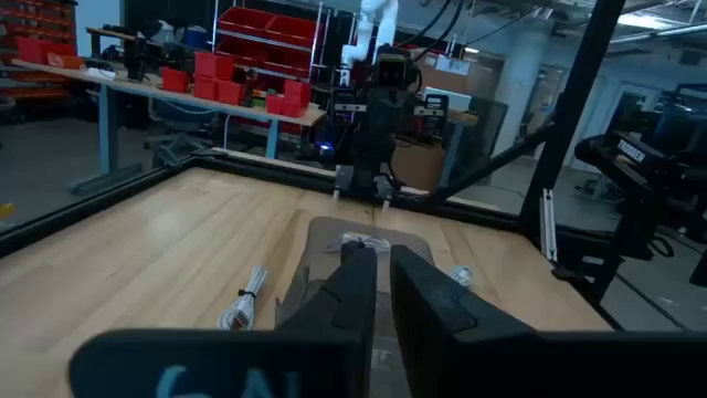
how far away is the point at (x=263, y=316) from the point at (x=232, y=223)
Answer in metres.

0.228

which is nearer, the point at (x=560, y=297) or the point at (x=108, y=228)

point at (x=108, y=228)

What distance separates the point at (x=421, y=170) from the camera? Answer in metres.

2.699

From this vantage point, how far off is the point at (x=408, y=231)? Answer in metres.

0.678

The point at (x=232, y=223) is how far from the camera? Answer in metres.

0.557

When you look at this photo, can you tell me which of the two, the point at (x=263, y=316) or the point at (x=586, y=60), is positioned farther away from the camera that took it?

point at (x=586, y=60)

